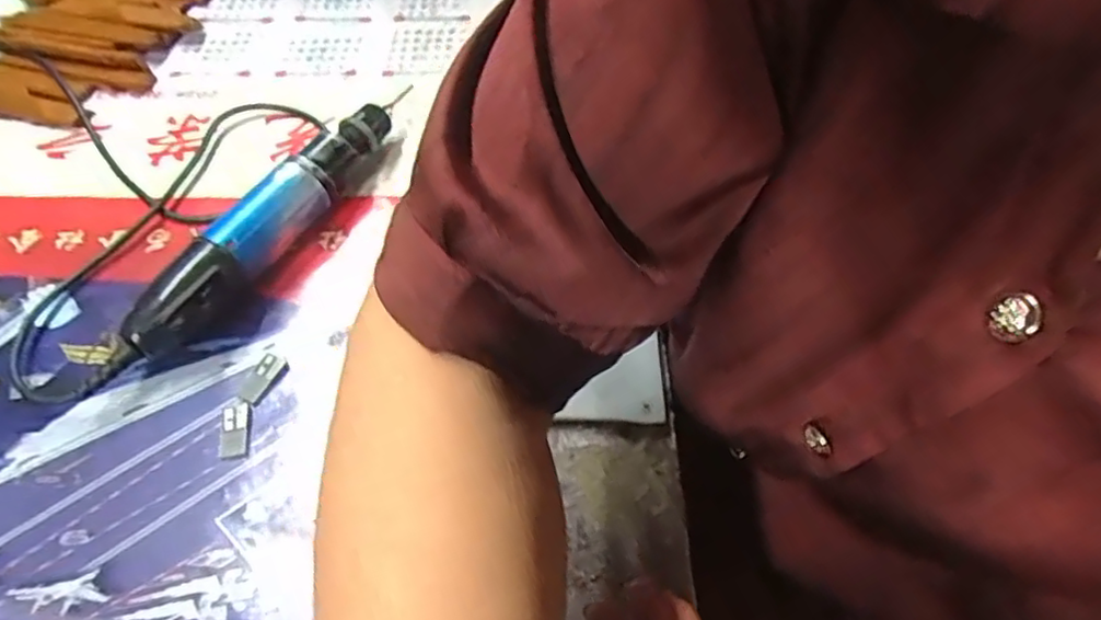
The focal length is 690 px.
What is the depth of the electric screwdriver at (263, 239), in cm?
42.0
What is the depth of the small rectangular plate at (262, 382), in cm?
37.4
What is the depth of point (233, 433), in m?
0.356
